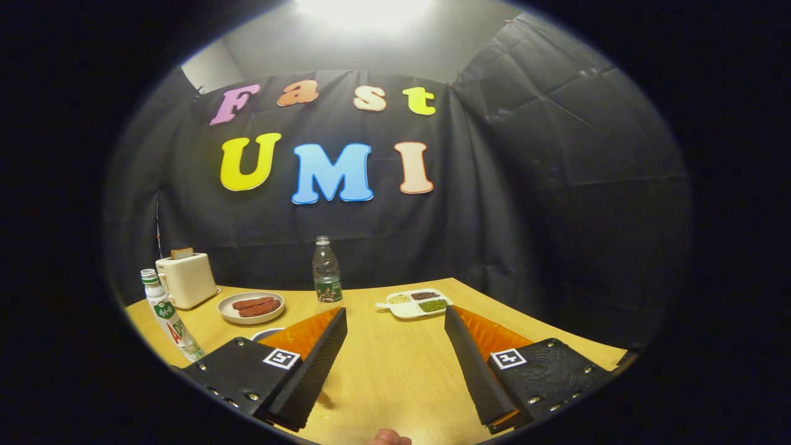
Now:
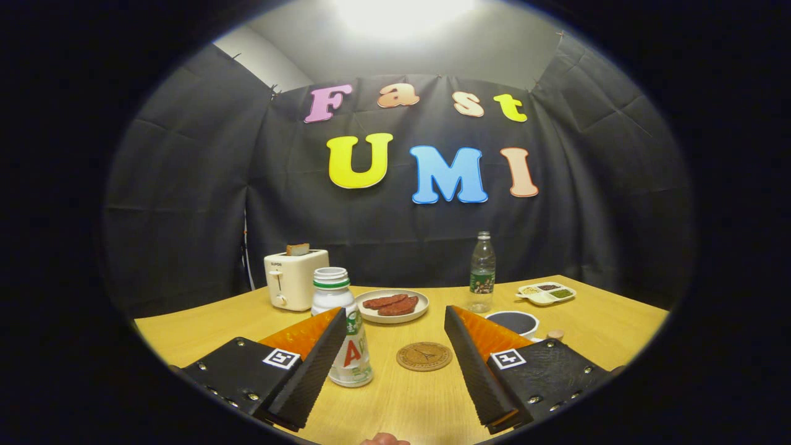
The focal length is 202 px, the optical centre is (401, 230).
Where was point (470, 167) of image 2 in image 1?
[356, 164]
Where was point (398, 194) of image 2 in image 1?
[281, 195]
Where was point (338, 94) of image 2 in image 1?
[246, 94]
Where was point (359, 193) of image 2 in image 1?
[245, 195]
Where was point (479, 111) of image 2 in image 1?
[381, 105]
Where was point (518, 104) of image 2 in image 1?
[429, 96]
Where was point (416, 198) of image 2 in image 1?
[296, 198]
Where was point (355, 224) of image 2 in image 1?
[240, 227]
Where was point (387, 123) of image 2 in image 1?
[281, 122]
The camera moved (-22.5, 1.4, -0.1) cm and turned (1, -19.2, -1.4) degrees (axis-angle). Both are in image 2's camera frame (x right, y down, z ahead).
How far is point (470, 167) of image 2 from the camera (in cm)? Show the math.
In image 1: (356, 164)
Lens distortion: too large to triangulate
Depth by eye ≈ 85.4 cm
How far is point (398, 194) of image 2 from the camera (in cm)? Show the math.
In image 1: (281, 195)
Lens distortion: too large to triangulate
Depth by eye ≈ 85.4 cm
